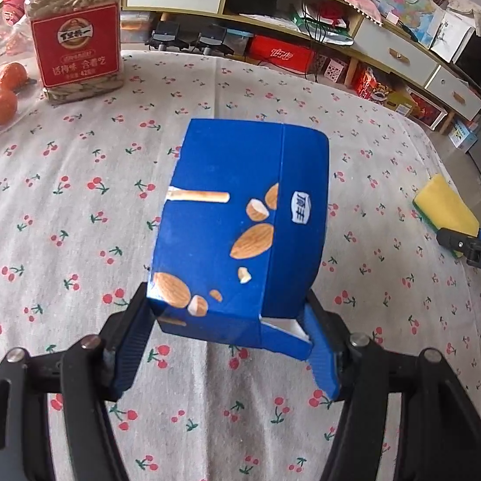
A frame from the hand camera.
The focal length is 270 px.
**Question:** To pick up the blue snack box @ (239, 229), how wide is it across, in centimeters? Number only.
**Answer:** 6.7

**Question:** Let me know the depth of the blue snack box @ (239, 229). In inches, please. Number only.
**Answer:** 4.0

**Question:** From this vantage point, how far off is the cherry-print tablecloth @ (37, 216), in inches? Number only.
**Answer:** 6.3

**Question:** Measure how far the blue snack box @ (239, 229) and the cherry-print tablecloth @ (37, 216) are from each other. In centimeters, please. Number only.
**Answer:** 14.9

